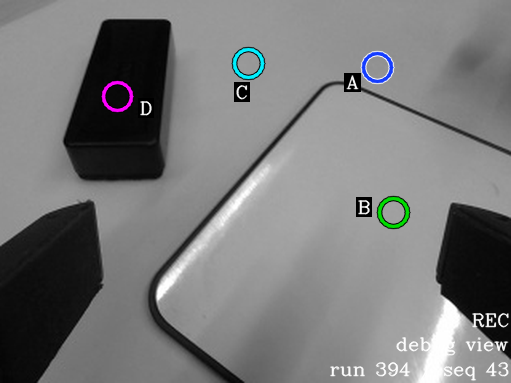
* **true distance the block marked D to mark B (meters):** 0.168
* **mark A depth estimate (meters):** 0.279
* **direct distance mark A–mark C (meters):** 0.103
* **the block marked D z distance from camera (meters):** 0.194
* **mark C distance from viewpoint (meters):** 0.270
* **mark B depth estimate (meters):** 0.195
